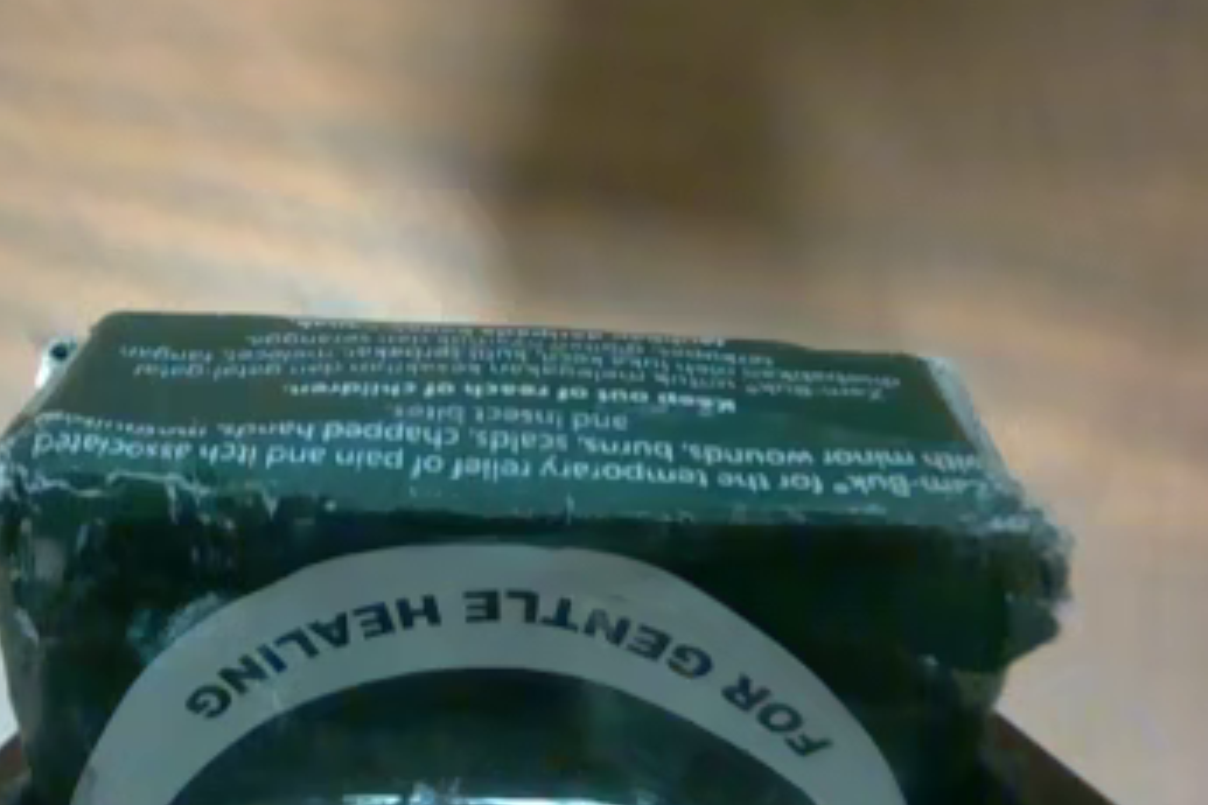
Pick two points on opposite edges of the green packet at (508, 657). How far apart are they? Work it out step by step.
Real span ≈ 5.9 cm
Endpoints: (5, 657), (1017, 657)
Span in pixels = 1017 - 5 = 1012 px
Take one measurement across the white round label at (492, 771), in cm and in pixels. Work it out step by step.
Real span ≈ 4.8 cm
Endpoints: (85, 771), (887, 771)
Span in pixels = 887 - 85 = 802 px
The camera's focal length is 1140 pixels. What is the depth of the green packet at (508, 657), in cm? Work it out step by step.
Depth = focal length · real span / span in pixels = 1140 · 5.9 / 1012 = 6.6 cm
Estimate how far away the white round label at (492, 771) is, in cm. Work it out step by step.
Depth = focal length · real span / span in pixels = 1140 · 4.8 / 802 = 6.8 cm
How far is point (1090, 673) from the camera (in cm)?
17.3
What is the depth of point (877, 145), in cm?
16.6
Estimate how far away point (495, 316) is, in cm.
17.7
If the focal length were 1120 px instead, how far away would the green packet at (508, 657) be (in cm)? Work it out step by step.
Depth = focal length · real span / span in pixels = 1120 · 5.9 / 1012 = 6.5 cm
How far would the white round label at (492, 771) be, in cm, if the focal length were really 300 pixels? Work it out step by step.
Depth = focal length · real span / span in pixels = 300 · 4.8 / 802 = 1.8 cm
